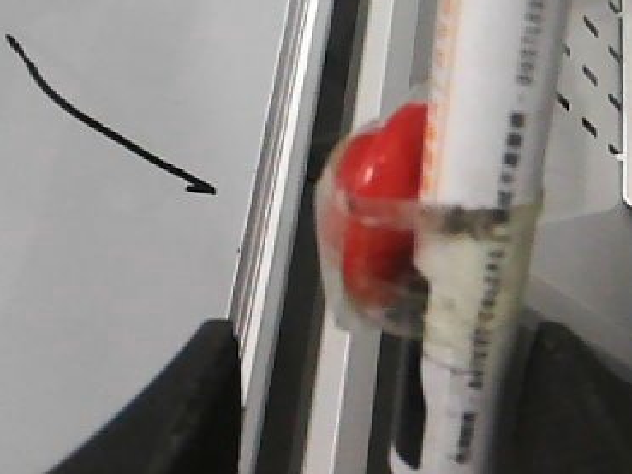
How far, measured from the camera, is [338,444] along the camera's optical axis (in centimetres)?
29.5

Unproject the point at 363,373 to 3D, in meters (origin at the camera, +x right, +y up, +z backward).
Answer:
(0.017, -0.049, -0.309)

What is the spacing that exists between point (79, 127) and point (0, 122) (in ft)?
0.074

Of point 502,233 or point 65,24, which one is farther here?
point 65,24

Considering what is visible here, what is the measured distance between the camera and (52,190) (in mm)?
229

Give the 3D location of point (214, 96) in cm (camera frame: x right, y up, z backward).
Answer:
(-3.3, 4.6, -27.7)

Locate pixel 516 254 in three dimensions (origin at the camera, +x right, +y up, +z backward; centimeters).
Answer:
(2.4, -0.2, -10.2)

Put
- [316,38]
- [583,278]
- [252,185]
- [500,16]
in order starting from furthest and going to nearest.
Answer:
[583,278], [316,38], [252,185], [500,16]

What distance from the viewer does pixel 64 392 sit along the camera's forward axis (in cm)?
22.7

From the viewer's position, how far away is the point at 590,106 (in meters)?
0.546

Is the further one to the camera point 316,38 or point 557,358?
point 316,38

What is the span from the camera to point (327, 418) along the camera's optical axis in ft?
0.980

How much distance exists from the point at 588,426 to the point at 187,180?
0.635 ft

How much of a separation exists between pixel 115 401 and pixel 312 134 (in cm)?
11.9

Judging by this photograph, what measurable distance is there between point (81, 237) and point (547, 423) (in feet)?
0.533

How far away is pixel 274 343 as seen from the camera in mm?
277

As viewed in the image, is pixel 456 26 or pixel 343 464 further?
pixel 343 464

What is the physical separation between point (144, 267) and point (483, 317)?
16.0cm

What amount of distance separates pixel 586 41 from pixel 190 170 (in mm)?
384

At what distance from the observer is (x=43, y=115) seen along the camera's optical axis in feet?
0.752

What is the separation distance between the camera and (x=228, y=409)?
10.8cm

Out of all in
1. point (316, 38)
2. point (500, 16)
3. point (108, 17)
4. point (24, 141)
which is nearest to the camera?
point (500, 16)

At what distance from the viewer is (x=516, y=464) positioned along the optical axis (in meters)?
0.116
